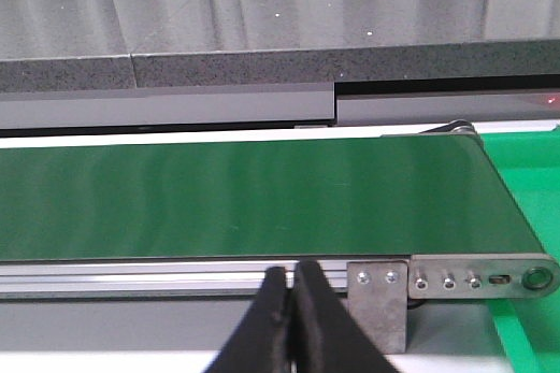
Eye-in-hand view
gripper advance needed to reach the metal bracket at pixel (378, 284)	15.8 cm
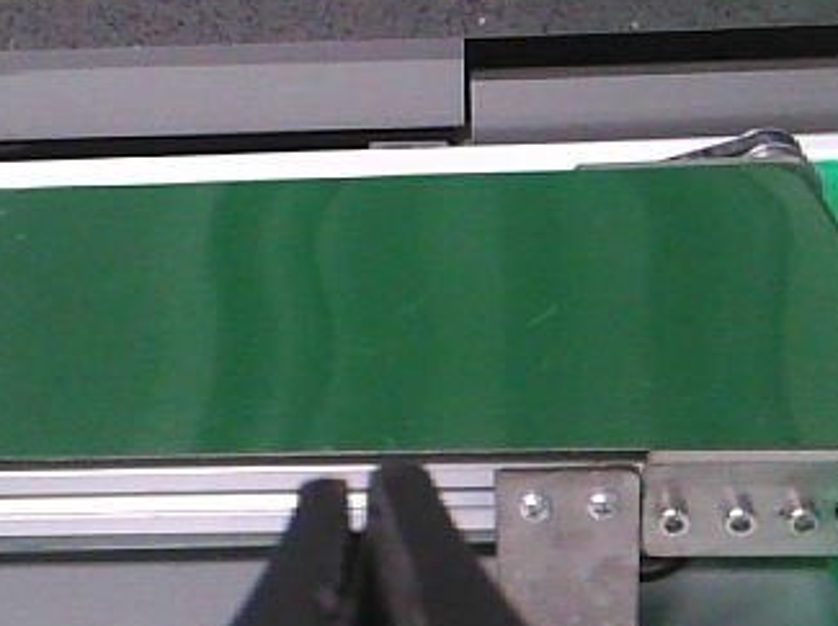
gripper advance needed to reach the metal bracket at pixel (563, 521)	15.8 cm
